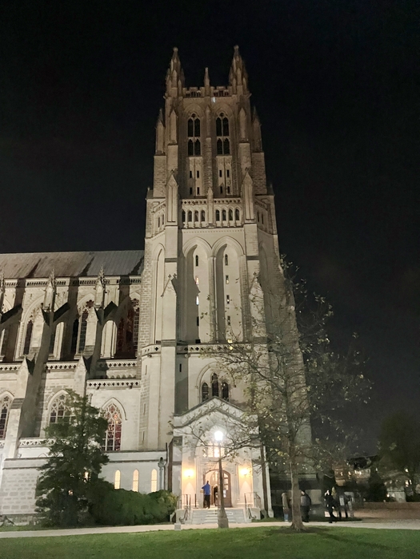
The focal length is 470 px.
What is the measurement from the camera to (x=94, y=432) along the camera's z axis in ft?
102

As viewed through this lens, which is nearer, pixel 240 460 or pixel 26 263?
pixel 240 460

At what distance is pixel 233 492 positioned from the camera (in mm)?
31734

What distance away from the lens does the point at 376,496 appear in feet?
157

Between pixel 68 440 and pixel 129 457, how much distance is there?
706 centimetres

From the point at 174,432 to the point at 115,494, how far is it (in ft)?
21.7

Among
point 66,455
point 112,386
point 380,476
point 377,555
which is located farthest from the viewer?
point 380,476

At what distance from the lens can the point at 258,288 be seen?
42.5 m

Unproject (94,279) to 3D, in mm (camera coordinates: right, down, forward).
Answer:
(-13071, 45, 53594)

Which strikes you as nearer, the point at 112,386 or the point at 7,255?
the point at 112,386

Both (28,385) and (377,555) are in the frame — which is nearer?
(377,555)

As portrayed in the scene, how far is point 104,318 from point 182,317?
30.4 feet

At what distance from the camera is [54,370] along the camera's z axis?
45.0 metres

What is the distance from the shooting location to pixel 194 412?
34.4m

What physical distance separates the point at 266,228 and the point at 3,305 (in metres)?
29.8

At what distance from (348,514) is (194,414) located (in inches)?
474

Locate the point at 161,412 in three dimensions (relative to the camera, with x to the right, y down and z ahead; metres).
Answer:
(-3.95, 10.79, 38.25)

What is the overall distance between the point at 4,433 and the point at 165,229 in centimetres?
2381

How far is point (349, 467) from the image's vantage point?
3512cm

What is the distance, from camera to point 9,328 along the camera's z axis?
50.5m

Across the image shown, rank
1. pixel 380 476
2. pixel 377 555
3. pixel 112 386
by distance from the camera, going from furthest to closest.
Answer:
1. pixel 380 476
2. pixel 112 386
3. pixel 377 555

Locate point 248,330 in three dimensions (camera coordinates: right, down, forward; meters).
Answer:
(3.43, 4.54, 42.25)

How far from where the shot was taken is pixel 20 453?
127ft
